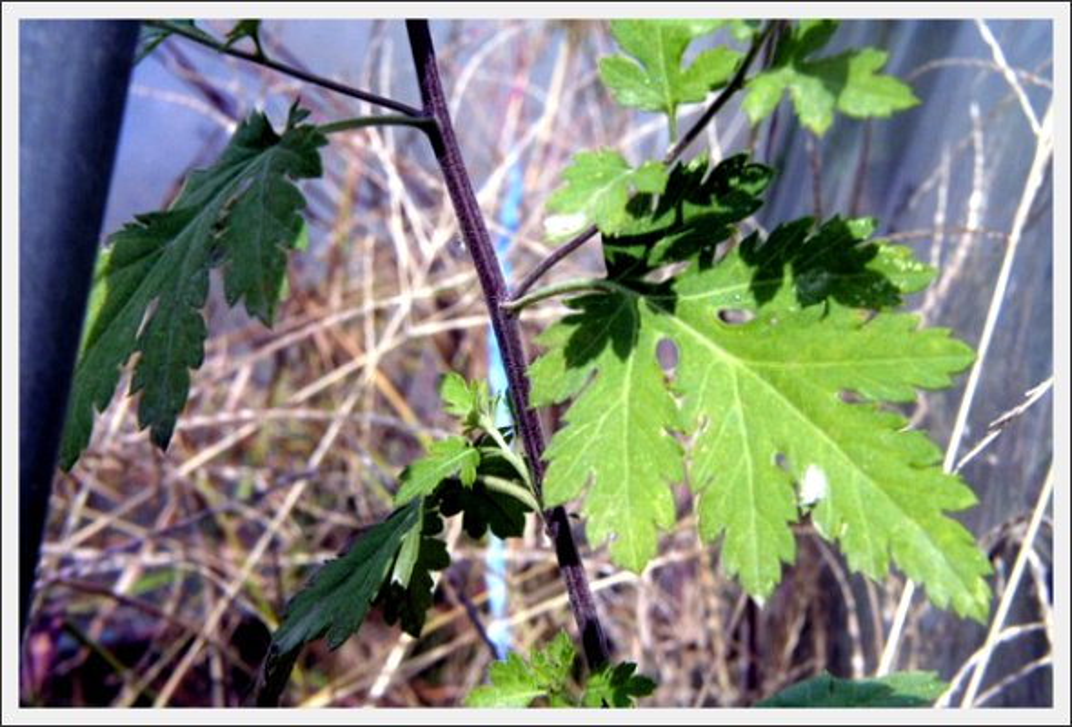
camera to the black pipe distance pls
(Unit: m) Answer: 0.382 metres
